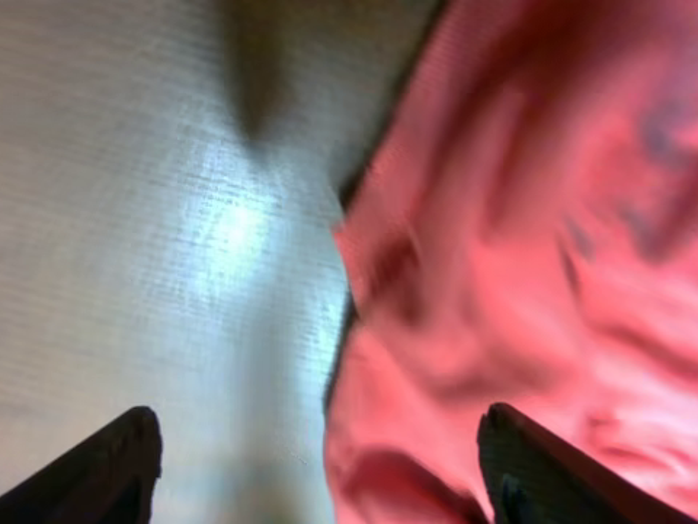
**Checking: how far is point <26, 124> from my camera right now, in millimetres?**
128 mm

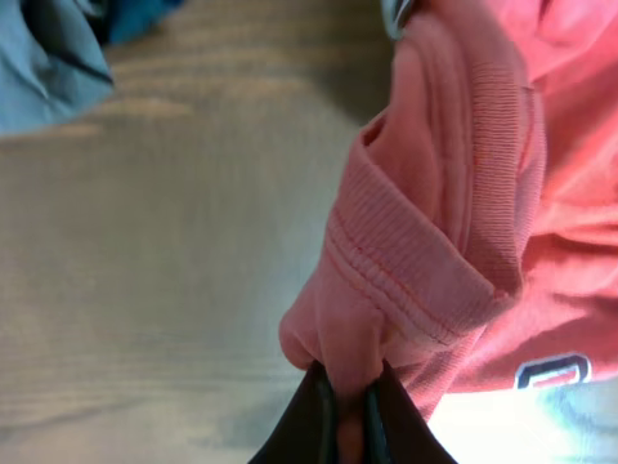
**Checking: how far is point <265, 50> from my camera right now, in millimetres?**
242 mm

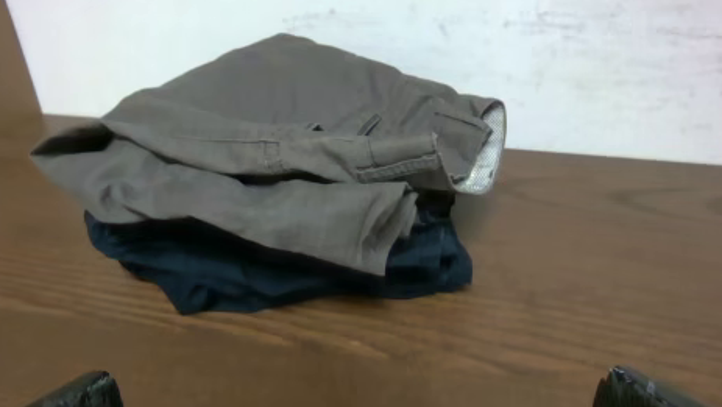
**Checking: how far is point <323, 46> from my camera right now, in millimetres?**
469 mm

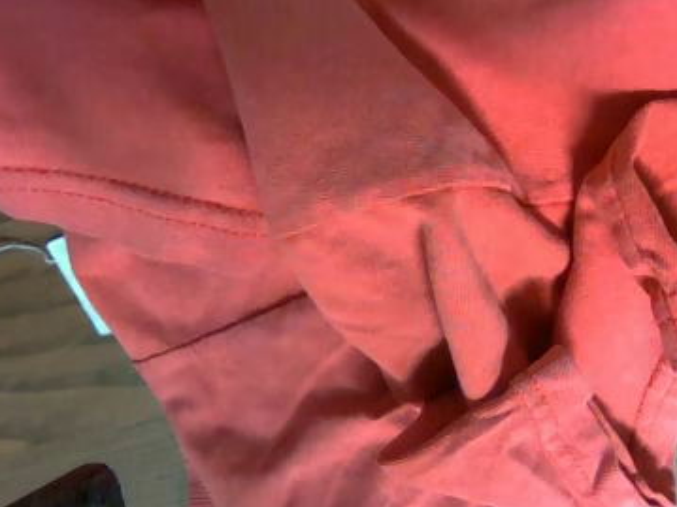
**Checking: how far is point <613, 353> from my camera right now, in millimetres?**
149 mm

